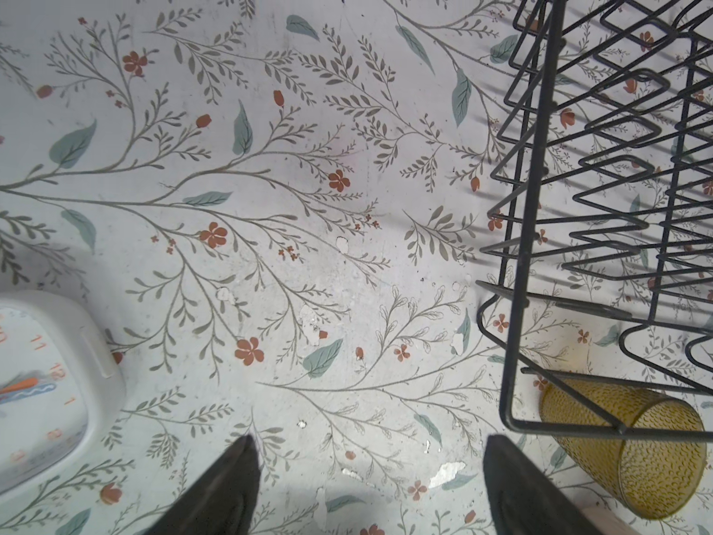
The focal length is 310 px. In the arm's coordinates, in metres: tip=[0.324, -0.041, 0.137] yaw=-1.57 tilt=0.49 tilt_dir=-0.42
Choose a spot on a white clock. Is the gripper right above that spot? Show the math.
White clock: pixel (41, 391)
Where the gripper would land: (342, 347)
Gap right in the picture: about -0.156 m
Gap up in the picture: about -0.007 m
Picture right, in the arm's axes = (cos(yaw), sin(yaw)) = (cos(-1.57), sin(-1.57)) = (0.001, -1.000)
Picture up, in the arm's axes = (-sin(yaw), cos(yaw)) = (1.000, 0.001)
Move = gap right * picture right + gap up * picture up = -0.156 * (0.001, -1.000) + (-0.007) * (1.000, 0.001) = (-0.007, 0.156) m
New position = tip + move = (0.324, -0.041) + (-0.007, 0.156) = (0.317, 0.115) m
Distance to move = sqrt((-0.007)^2 + 0.156^2) = 0.156 m
Lined up (within 0.02 m)? 0.156 >= 0.02, so no
